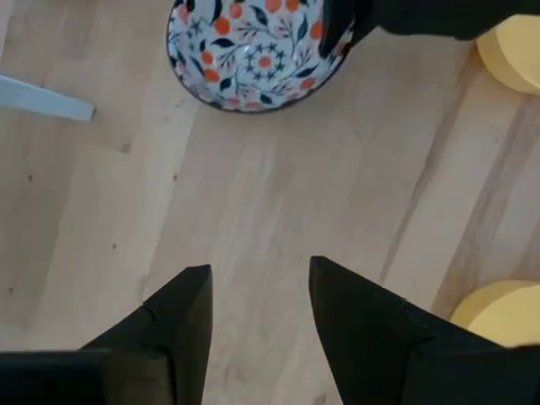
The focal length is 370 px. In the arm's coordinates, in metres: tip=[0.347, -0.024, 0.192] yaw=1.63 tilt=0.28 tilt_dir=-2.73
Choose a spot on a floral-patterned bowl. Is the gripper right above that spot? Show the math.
Floral-patterned bowl: at (249, 65)
Spot straight below the gripper: (260, 209)
Offset right in the image ~ -0.009 m
Offset up in the image ~ 0.110 m
Image right, in the arm's axes = (cos(yaw), sin(yaw)) = (cos(1.63), sin(1.63)) = (-0.059, 0.998)
Image up, in the arm's axes = (-sin(yaw), cos(yaw)) = (-0.998, -0.059)
Move = offset right * image right + offset up * image up = -0.009 * (-0.059, 0.998) + 0.110 * (-0.998, -0.059) = (-0.109, -0.015) m
Target = tip + move = (0.347, -0.024) + (-0.109, -0.015) = (0.238, -0.039) m
Distance to move = sqrt((-0.109)**2 + (-0.015)**2) = 0.110 m
Lined up (within 0.02 m)? 0.110 >= 0.02, so no
